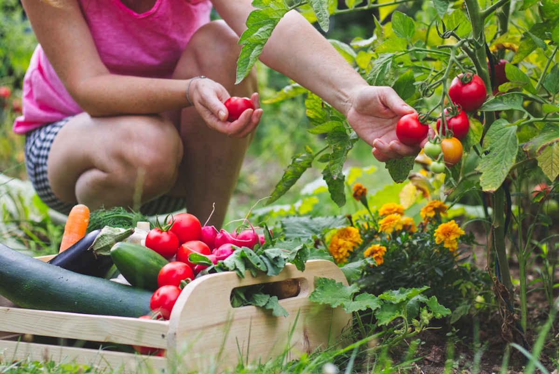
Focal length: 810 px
Query: The red tomato in crate near column 174, row 273, length end to end? Report lengths in m. Just the number.
Result: 0.06
Query: To pick up the cucumber near column 138, row 264, how wide is it across? Report lengths in m. Just the number.
Result: 0.06
Query: The carrot: how wide? Report lengths in m. Just the number.
Result: 0.04
